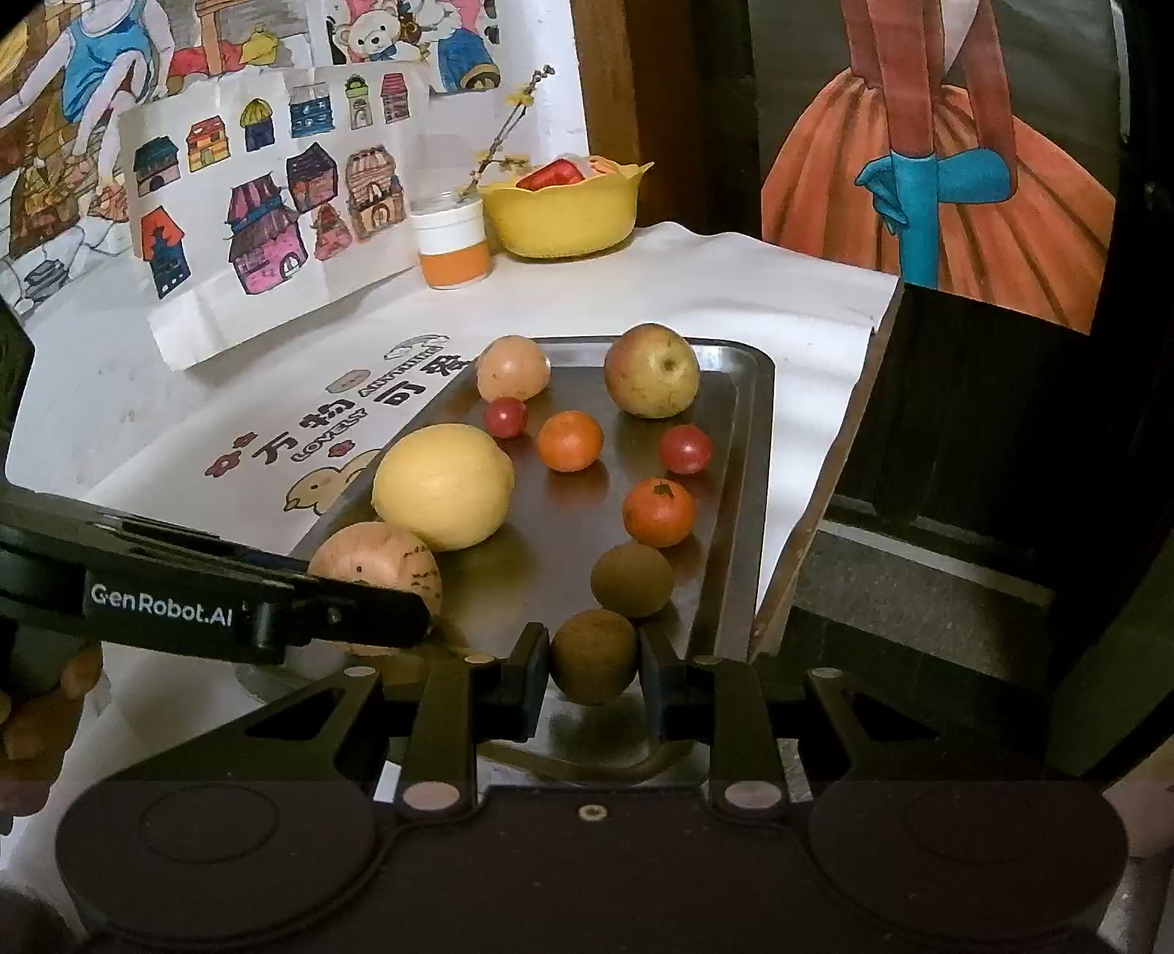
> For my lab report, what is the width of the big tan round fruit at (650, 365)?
52 mm
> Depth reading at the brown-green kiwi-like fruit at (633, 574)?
180 mm
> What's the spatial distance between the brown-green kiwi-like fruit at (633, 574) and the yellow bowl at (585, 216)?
504 mm
